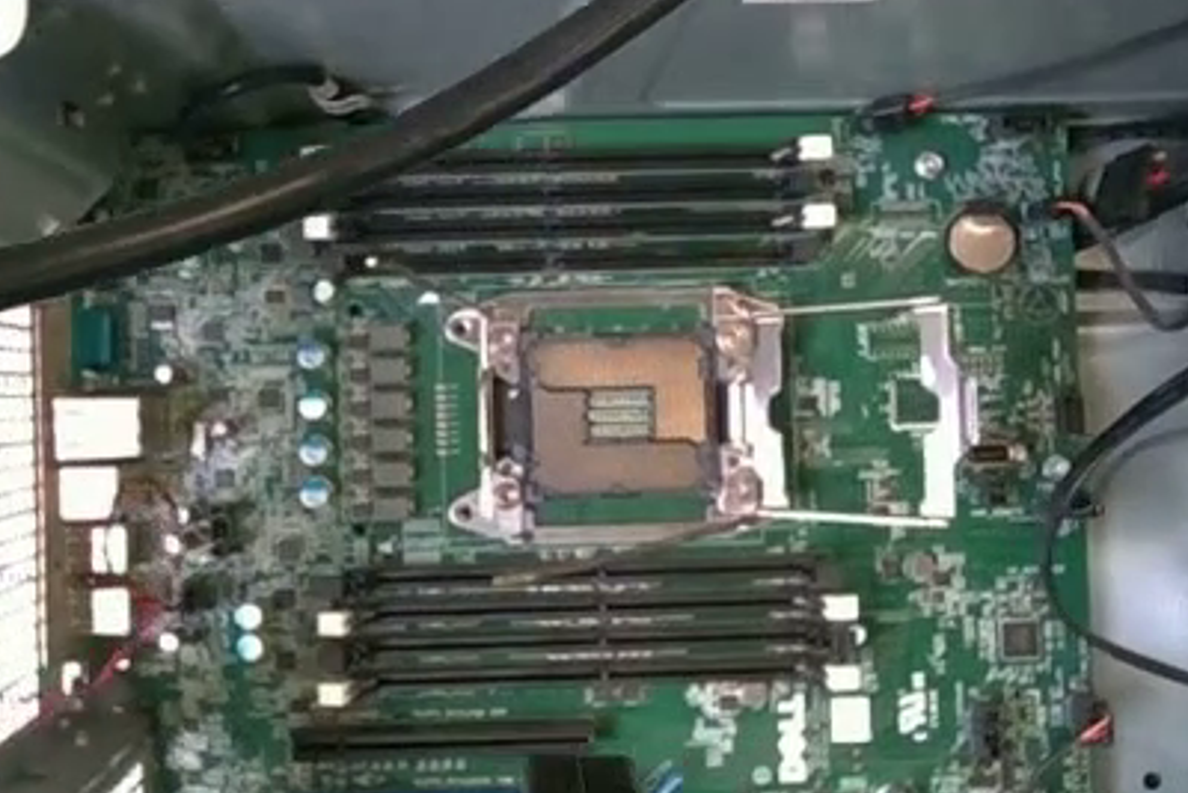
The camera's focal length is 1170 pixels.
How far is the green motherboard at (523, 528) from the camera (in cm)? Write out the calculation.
Actual span ≈ 27.8 cm
Edges: (129, 528), (1035, 528)
Apparent span = 1035 - 129 = 906 px
Distance from the camera = focal length · actual span / apparent span = 1170 · 27.8 / 906 = 35.9 cm
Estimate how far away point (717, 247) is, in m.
0.359
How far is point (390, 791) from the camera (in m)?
0.353
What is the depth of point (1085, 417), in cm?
36.5
